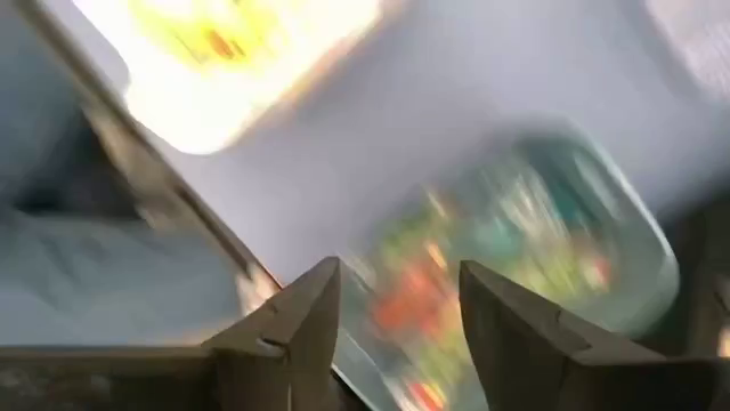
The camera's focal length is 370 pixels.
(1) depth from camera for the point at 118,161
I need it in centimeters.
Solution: 22.5cm
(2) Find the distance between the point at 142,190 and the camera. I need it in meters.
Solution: 0.229m
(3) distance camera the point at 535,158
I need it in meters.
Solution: 0.191m
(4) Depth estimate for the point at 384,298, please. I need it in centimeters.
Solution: 21.0cm
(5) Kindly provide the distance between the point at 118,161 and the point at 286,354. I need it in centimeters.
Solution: 22.5cm
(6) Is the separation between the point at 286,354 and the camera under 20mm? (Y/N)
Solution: N
